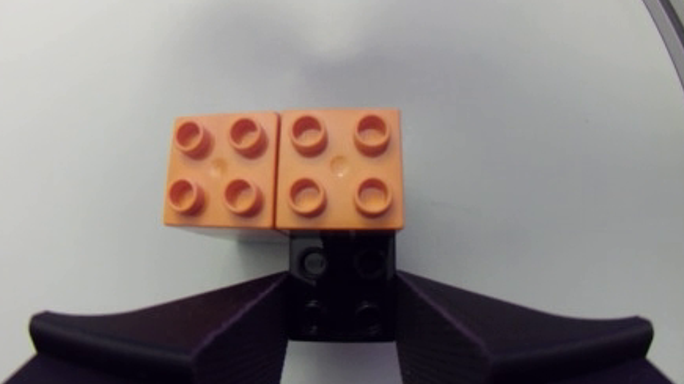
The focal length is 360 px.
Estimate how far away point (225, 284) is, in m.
0.141
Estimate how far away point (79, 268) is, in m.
0.150
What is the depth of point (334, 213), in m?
0.087
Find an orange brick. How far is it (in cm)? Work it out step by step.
Position in the image: (340, 188)
Edges: (279, 169), (401, 169)
Size in the image = 401 - 279 = 122 px
Physical size ≈ 3.0 cm
Distance from the camera = focal length * physical size / size in the image = 360 * 3.0 / 122 = 8.9 cm
